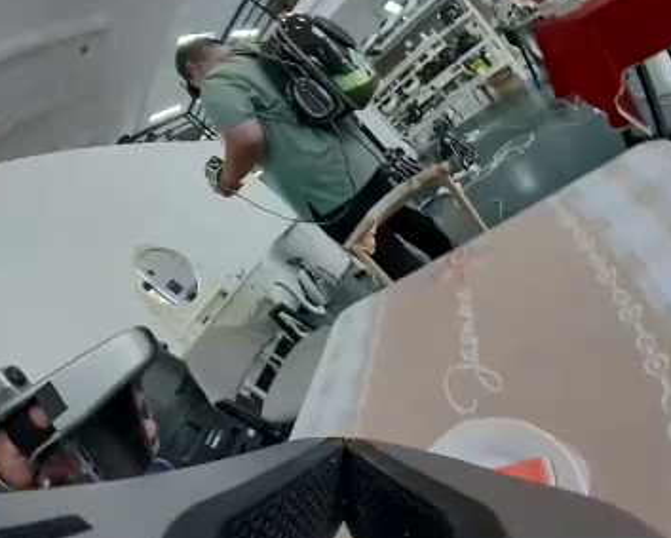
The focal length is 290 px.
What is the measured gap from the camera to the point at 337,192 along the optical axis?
101.5 centimetres

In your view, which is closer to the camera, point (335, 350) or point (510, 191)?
point (335, 350)

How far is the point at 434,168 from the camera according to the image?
74.8 cm

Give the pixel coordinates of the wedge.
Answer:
(521,472)

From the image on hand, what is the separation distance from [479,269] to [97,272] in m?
2.545

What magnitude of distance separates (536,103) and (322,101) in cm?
265.0

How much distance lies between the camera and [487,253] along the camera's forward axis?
372mm

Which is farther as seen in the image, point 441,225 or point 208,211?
point 208,211

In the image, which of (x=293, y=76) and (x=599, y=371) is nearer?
(x=599, y=371)

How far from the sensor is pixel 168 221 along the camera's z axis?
2.456m

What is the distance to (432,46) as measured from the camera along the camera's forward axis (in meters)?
3.147

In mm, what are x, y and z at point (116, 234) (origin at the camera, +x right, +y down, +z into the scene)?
(-1826, -323, 2115)

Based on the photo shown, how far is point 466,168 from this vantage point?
2322mm

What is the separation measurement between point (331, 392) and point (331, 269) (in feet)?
7.884

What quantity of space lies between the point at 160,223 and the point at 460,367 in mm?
2778

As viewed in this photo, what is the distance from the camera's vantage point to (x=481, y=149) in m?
2.501

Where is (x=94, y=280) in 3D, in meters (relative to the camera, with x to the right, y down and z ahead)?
(-1.843, 0.045, 1.853)

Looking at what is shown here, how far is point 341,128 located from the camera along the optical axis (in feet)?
3.193
